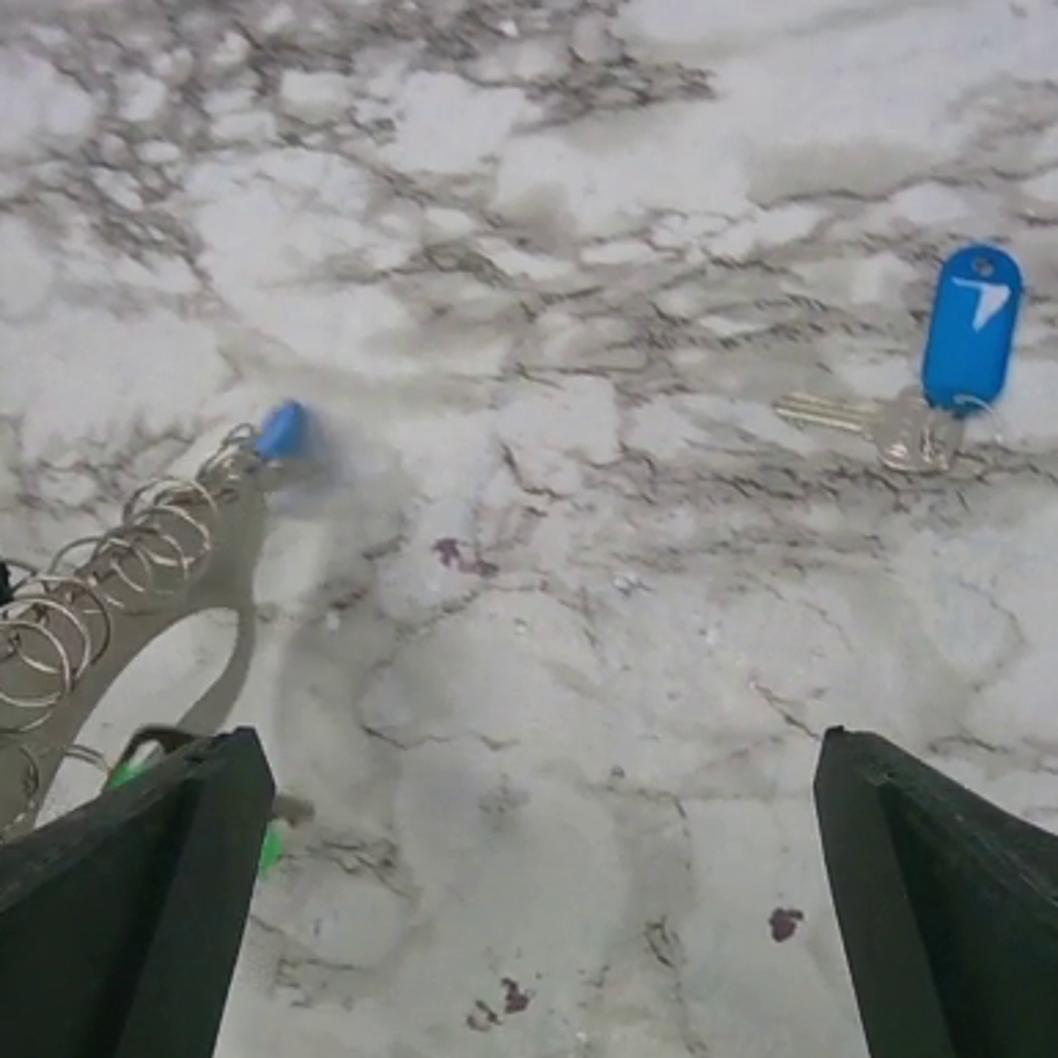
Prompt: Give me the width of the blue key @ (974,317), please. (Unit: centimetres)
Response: Around 2.2 centimeters

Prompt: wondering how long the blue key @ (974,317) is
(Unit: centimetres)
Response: Around 4.9 centimeters

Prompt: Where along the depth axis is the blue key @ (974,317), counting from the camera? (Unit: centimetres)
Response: Around 29.0 centimeters

